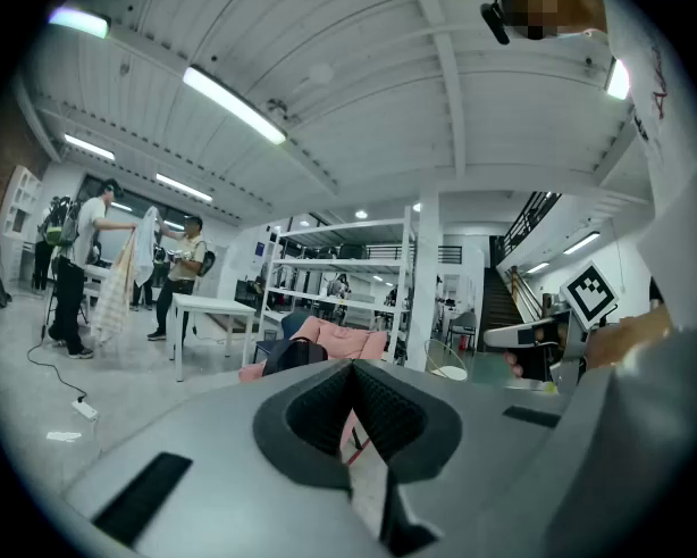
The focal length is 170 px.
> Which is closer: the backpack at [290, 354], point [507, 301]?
The backpack at [290, 354].
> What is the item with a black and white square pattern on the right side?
A fiducial marker tag
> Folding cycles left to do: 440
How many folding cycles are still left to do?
440 cycles
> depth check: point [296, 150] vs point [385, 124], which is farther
Point [296, 150].
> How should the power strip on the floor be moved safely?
Unplug it first, then lift it without yanking the cord
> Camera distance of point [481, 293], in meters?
Around 2.98 metres.
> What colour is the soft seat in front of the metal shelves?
The soft seat is pink.
